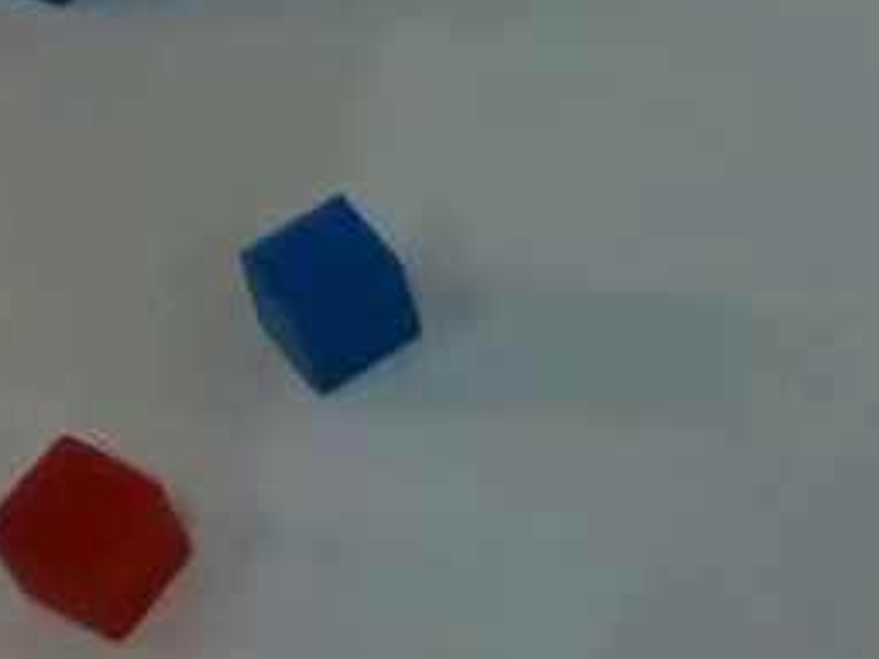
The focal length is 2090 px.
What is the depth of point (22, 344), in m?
0.512
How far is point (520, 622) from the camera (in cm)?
46.0
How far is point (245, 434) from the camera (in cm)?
49.3
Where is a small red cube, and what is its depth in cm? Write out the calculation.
Pixel: (87, 530)
Endpoints: (20, 482), (161, 592)
Size in pixels = sqrt((161 - 20)^2 + (592 - 482)^2) = 179 px
Real size ≈ 3.9 cm
Distance = focal length * real size / size in pixels = 2090 * 3.9 / 179 = 45.5 cm
